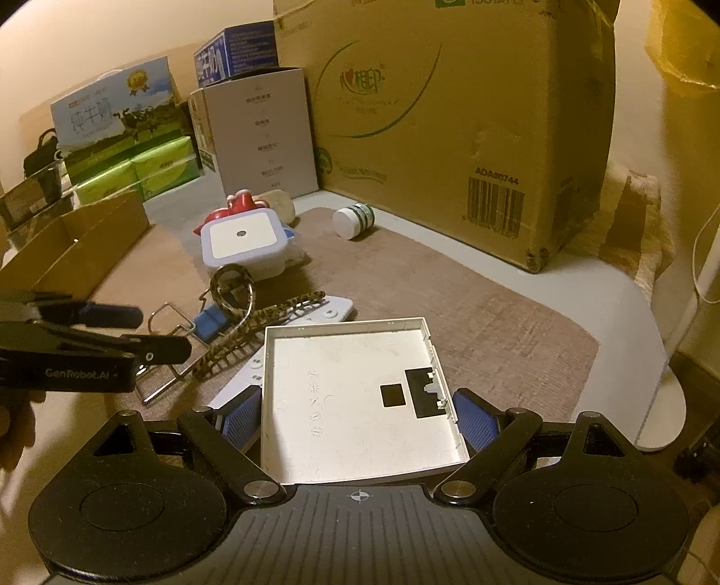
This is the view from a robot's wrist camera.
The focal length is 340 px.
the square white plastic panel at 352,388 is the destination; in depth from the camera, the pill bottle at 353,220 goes closer
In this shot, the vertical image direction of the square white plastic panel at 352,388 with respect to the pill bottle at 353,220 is down.
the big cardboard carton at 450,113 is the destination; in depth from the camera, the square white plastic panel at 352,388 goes farther
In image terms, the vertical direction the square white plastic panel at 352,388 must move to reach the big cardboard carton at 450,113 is up.
